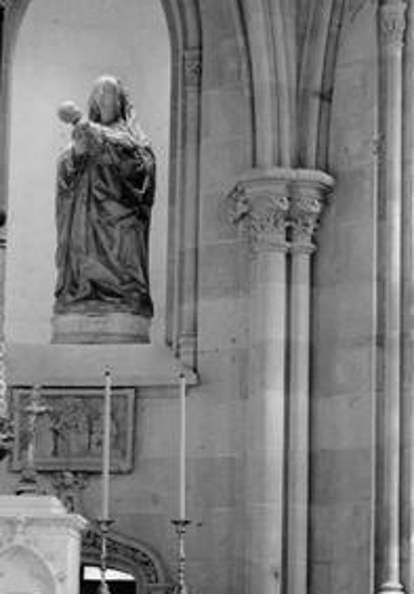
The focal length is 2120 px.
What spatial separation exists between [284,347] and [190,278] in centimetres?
110

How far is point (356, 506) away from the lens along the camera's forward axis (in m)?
13.7

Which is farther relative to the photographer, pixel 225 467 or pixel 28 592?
pixel 225 467

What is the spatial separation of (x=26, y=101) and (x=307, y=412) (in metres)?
3.39

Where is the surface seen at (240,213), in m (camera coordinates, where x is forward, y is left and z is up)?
(14.41, -0.23, 0.57)

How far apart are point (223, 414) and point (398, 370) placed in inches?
57.3

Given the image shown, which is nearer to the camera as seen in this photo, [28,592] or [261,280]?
[28,592]

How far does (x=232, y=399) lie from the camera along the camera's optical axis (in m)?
14.5

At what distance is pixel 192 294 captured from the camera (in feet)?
48.5

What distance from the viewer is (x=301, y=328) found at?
46.3 feet

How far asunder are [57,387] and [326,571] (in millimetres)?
2335

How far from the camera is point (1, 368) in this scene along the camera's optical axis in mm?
11395

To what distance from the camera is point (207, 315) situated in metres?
14.7

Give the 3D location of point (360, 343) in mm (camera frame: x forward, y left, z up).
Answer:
(13849, -998, -300)

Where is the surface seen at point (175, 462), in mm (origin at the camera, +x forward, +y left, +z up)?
(14587, 217, -1138)

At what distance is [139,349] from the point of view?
1487cm

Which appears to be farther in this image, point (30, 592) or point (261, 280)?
point (261, 280)

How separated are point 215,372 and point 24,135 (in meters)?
2.49

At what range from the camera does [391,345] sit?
1366cm

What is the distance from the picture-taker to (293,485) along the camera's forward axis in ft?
45.7

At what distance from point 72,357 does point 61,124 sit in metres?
1.91
